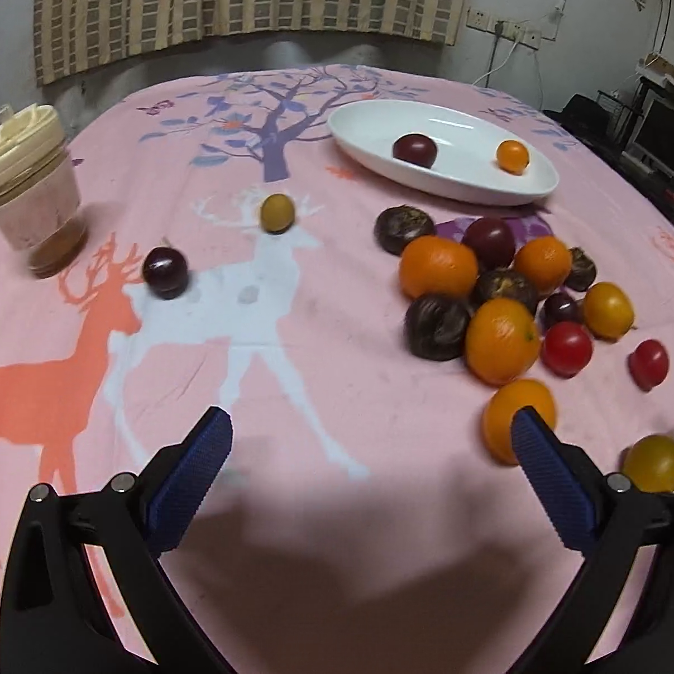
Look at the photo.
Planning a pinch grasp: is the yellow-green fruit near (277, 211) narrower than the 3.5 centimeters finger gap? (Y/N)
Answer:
Y
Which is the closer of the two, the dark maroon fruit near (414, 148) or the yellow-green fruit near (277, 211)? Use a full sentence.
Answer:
Between the dark maroon fruit near (414, 148) and the yellow-green fruit near (277, 211), the lens is nearest to the yellow-green fruit.
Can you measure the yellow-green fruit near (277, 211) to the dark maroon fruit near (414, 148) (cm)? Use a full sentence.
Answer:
Between the yellow-green fruit near (277, 211) and the dark maroon fruit near (414, 148), the distance is 13.5 centimeters.
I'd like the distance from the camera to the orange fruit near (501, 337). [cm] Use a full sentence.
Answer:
The estimated depth of the orange fruit near (501, 337) from the camera is 15.2 centimeters.
